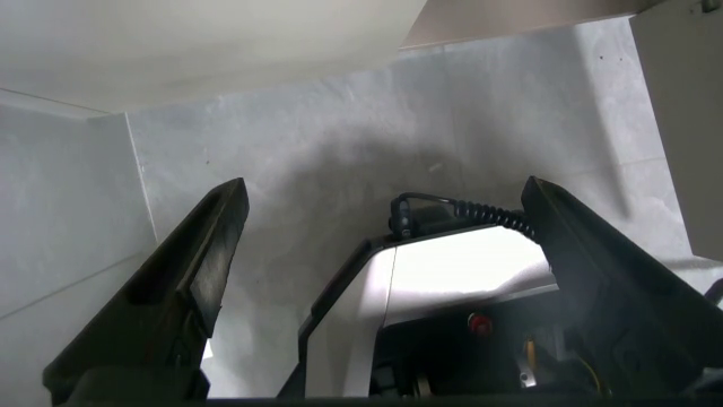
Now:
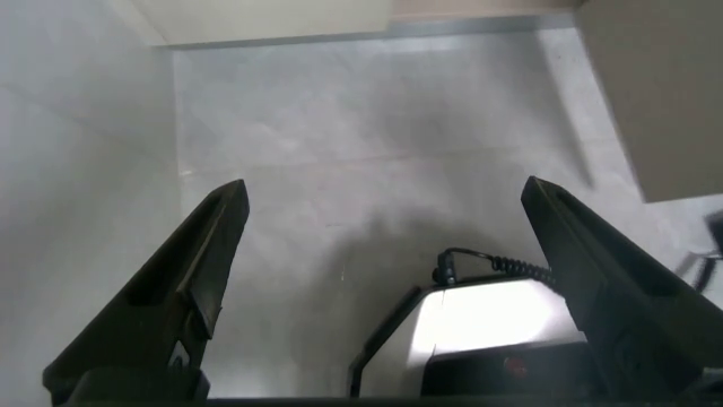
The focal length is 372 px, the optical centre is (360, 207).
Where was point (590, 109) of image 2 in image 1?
[633, 122]
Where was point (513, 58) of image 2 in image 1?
[544, 65]
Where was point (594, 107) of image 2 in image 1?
[639, 120]
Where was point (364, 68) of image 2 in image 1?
[360, 98]
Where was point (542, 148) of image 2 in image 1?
[575, 178]
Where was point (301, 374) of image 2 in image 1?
out of view
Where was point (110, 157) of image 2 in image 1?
[68, 318]
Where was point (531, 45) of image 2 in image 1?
[567, 45]
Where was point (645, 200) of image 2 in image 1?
[695, 253]
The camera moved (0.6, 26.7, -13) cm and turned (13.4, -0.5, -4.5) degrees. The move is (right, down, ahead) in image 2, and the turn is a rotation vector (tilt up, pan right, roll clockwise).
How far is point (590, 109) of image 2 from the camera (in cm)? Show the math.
Same point in image 1: (633, 122)
Lens distortion: small
Corrected for the turn = (633, 122) rotated by (-13.4, 0.5, 4.5) degrees = (635, 231)
Shift in y = 231 − 109 = 122 px
Pixels from centre = 231 − 207 = 24 px
Depth = (focal length × move down − pixels from centre × move ahead) ÷ shift = (372 × 26.7 − 24 × (-13)) ÷ 122 = (9932.4 − (-312)) ÷ 122 = 10244.4 ÷ 122 = 84.0 cm
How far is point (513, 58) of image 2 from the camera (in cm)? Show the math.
Same point in image 1: (544, 65)
Lens distortion: small
Corrected for the turn = (544, 65) rotated by (-13.4, 0.5, 4.5) degrees = (545, 172)
Shift in y = 172 − 58 = 114 px
Pixels from centre = 172 − 207 = -35 px
Depth = (focal length × move down − pixels from centre × move ahead) ÷ shift = (372 × 26.7 − (-35) × (-13)) ÷ 114 = (9932.4 − 455) ÷ 114 = 9477.4 ÷ 114 = 83.1 cm
